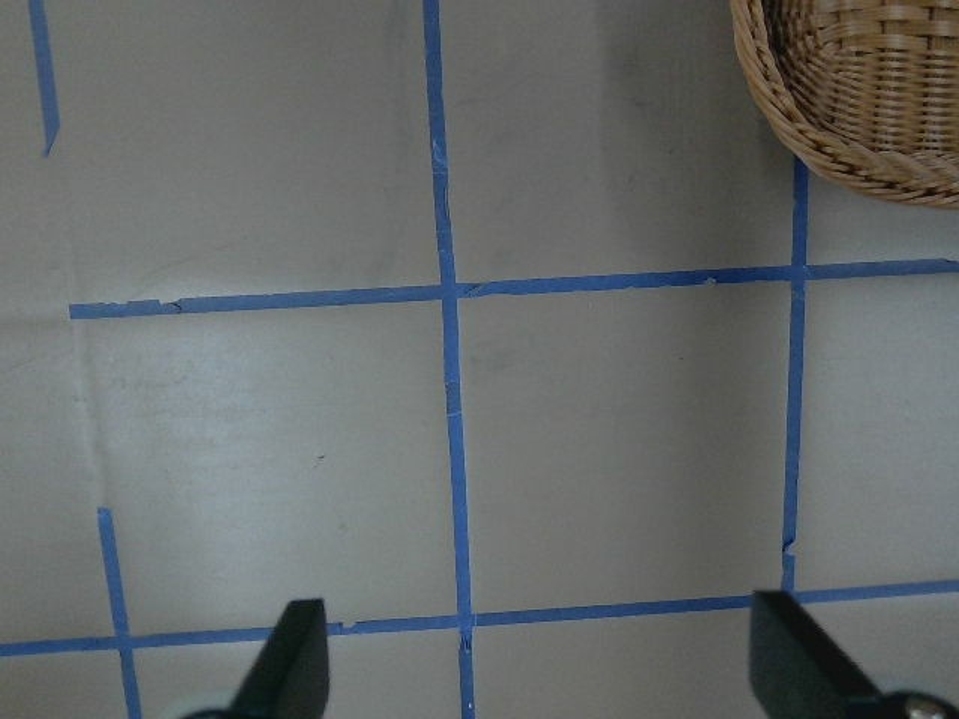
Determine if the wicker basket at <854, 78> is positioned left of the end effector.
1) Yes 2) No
2)
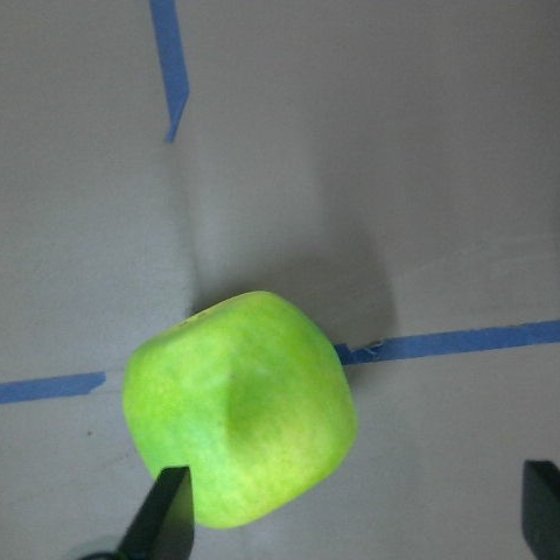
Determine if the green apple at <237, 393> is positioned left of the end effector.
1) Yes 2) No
1)
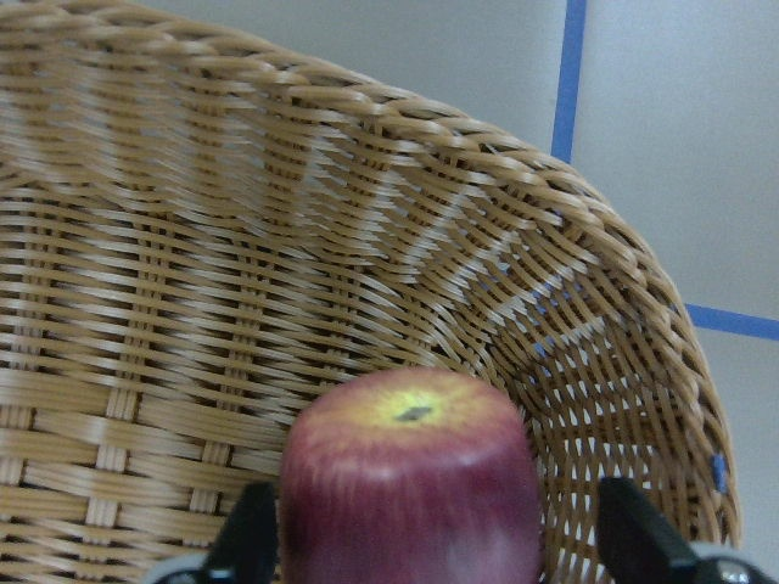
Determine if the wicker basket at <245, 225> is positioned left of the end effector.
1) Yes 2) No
1)
